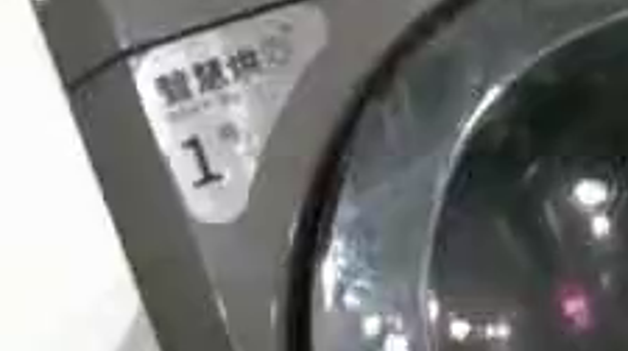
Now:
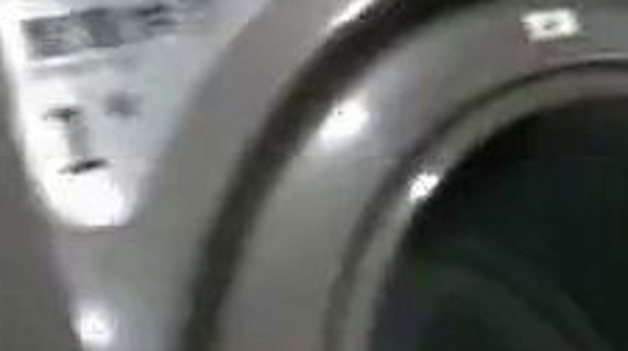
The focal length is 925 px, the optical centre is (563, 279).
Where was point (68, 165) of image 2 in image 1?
[199, 180]
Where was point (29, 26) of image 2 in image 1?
[160, 82]
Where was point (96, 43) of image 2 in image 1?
[208, 87]
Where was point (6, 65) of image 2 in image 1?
[149, 113]
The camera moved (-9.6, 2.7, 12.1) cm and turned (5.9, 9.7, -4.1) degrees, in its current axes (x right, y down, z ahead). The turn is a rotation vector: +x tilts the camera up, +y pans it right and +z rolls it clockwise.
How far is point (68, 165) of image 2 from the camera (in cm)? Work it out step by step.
Same point in image 1: (199, 180)
Lens distortion: small
Corrected for the turn = (199, 180) rotated by (-5.9, -9.7, 4.1) degrees = (12, 238)
Parallax in y = 238 − 165 = 73 px
Pixels from centre = 238 − 279 = -41 px
Depth = (focal length × move down − pixels from centre × move ahead) / parallax = (925 × 2.7 − (-41) × 12.1) / 73 = (2497.5 − (-496.1)) / 73 = 2993.6 / 73 = 41.0 cm
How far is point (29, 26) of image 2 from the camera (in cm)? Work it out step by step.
Same point in image 1: (160, 82)
Lens distortion: too large to triangulate
Depth by eye ≈ 41.6 cm
